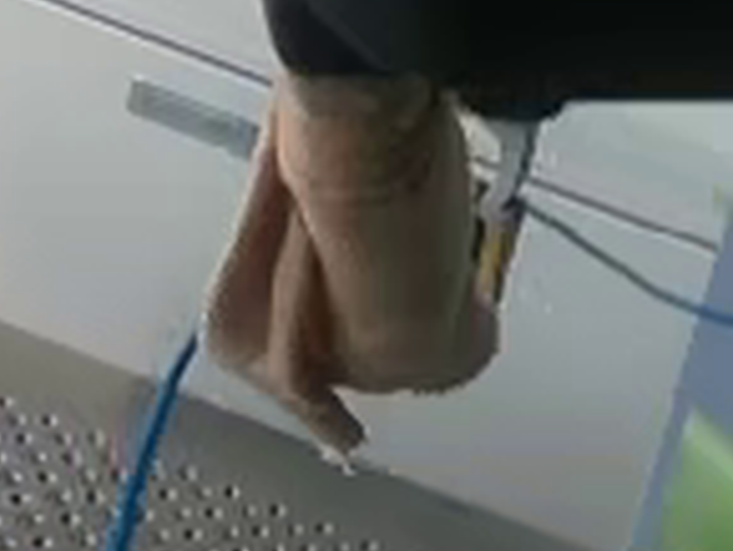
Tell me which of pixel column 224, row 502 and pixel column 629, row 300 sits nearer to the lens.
Pixel column 224, row 502.
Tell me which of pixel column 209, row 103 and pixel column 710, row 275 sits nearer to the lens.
Pixel column 710, row 275.
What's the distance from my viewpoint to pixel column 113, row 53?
1.143 m.
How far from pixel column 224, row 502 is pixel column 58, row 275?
0.612 m.
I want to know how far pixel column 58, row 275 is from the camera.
1.211 m.
